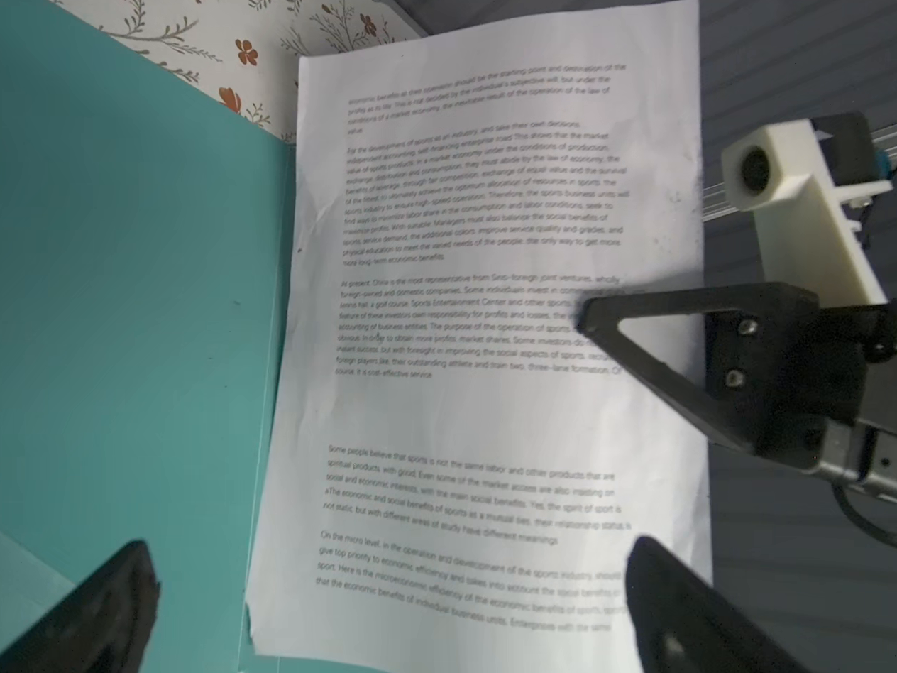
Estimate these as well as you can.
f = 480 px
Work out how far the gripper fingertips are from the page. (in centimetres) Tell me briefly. 13.3 centimetres, roughly.
